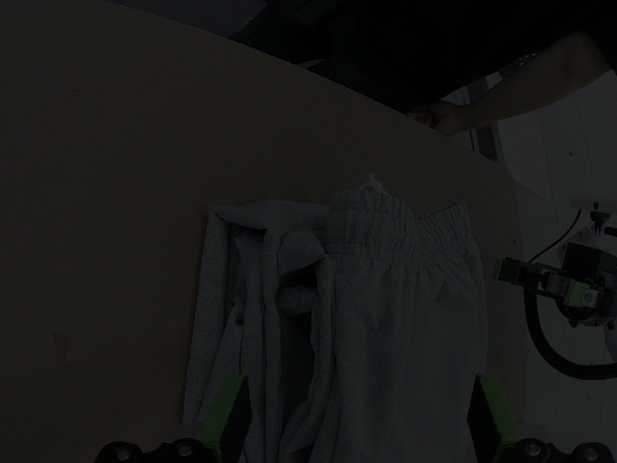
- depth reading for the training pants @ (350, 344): 20.4 centimetres
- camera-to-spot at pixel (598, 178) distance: 140.2 centimetres
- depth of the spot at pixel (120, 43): 20.5 centimetres
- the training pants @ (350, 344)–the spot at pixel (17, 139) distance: 19.5 centimetres
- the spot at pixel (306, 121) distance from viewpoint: 31.1 centimetres
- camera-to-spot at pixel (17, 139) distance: 15.9 centimetres
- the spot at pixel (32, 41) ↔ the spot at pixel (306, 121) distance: 20.4 centimetres
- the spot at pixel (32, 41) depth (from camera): 16.5 centimetres
